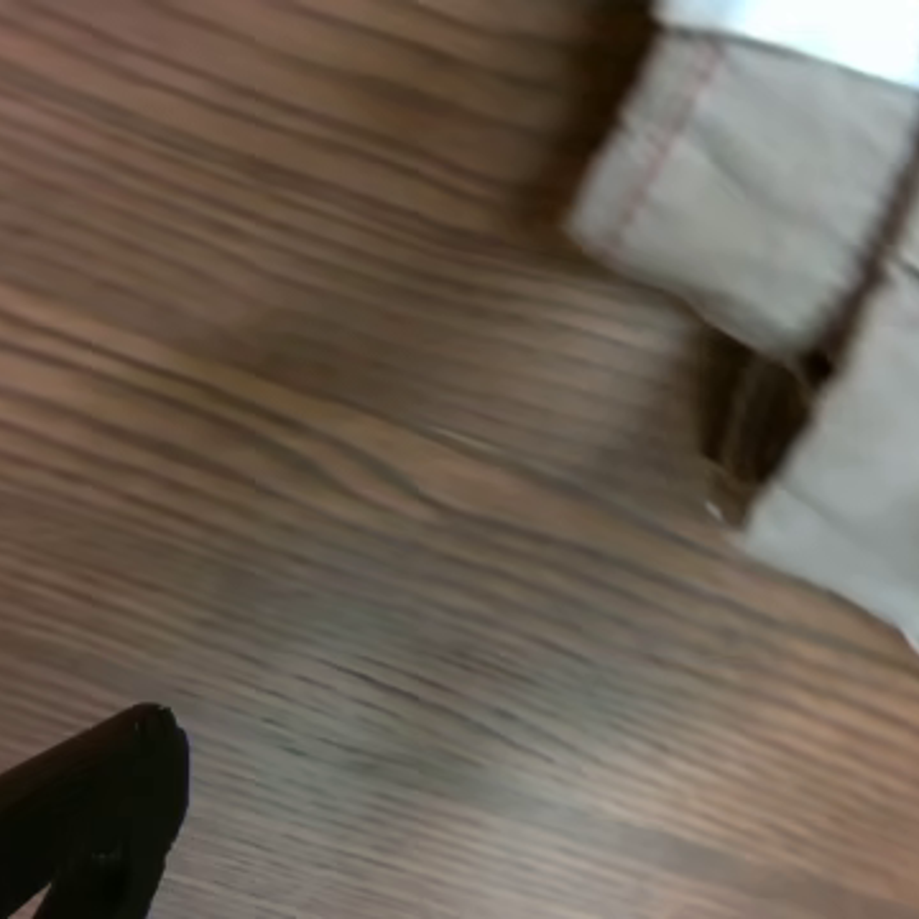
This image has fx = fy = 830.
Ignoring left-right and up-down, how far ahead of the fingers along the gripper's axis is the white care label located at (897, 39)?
Measured along the approach axis, the fingertips are short of the white care label located at (897, 39) by 8.7 cm.
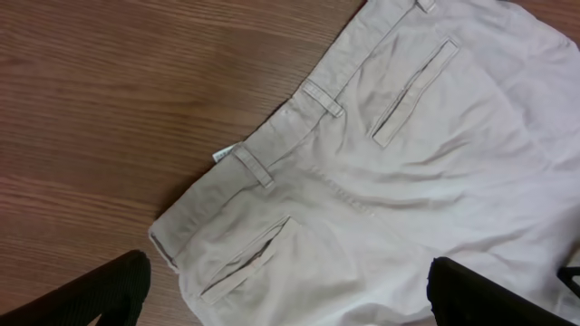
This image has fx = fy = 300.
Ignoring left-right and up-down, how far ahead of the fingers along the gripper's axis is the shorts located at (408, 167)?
Measured along the approach axis, the fingertips are short of the shorts located at (408, 167) by 23.8 cm.
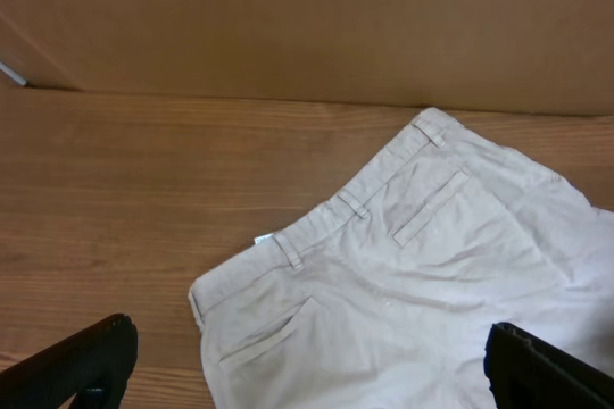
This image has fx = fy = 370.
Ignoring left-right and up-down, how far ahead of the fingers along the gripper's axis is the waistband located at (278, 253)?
Measured along the approach axis, the fingertips are short of the waistband located at (278, 253) by 33.5 cm.
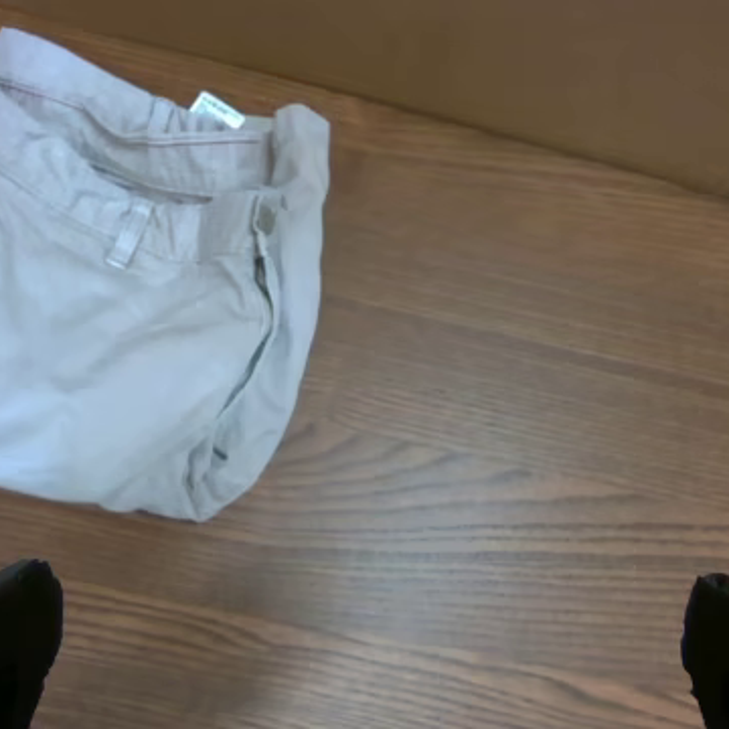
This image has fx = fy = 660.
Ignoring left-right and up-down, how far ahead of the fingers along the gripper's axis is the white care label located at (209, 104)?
Measured along the approach axis, the fingertips are short of the white care label located at (209, 104) by 41.9 cm.
